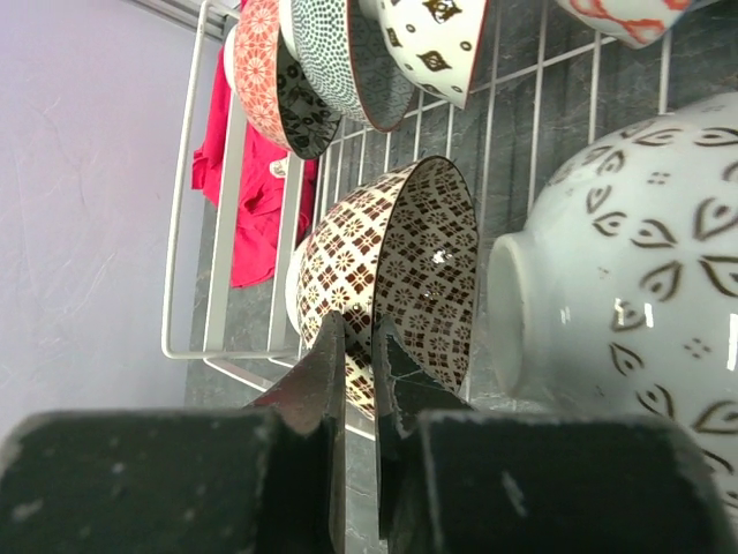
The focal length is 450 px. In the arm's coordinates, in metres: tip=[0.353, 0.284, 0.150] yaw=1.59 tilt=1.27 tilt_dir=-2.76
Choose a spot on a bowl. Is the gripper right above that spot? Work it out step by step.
Bowl: at (393, 251)
Spot straight below the gripper: (369, 329)
Offset right in the picture ≈ -0.033 m, ignoring height (the point only appears right of the landing spot because of the viewpoint)
Offset up in the picture ≈ 0.043 m
Picture right, in the arm's axes = (cos(yaw), sin(yaw)) = (cos(1.59), sin(1.59)) = (-0.019, 1.000)
Picture up, in the arm's axes = (-sin(yaw), cos(yaw)) = (-1.000, -0.019)
Move = offset right * picture right + offset up * picture up = -0.033 * (-0.019, 1.000) + 0.043 * (-1.000, -0.019) = (-0.042, -0.034) m
New position = tip + move = (0.353, 0.284) + (-0.042, -0.034) = (0.311, 0.250) m
Length of the move = sqrt((-0.042)^2 + (-0.034)^2) = 0.054 m
Lined up (within 0.02 m)? 0.054 >= 0.02, so no
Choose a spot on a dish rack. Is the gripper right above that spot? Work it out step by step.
Dish rack: at (521, 135)
Spot straight below the gripper: (369, 329)
Offset right in the picture ≈ -0.007 m, ignoring height (the point only appears right of the landing spot because of the viewpoint)
Offset up in the picture ≈ 0.122 m
Picture right, in the arm's axes = (cos(yaw), sin(yaw)) = (cos(1.59), sin(1.59)) = (-0.019, 1.000)
Picture up, in the arm's axes = (-sin(yaw), cos(yaw)) = (-1.000, -0.019)
Move = offset right * picture right + offset up * picture up = -0.007 * (-0.019, 1.000) + 0.122 * (-1.000, -0.019) = (-0.122, -0.009) m
New position = tip + move = (0.353, 0.284) + (-0.122, -0.009) = (0.231, 0.275) m
Length of the move = sqrt((-0.122)^2 + (-0.009)^2) = 0.122 m
Lined up (within 0.02 m)? 0.122 >= 0.02, so no
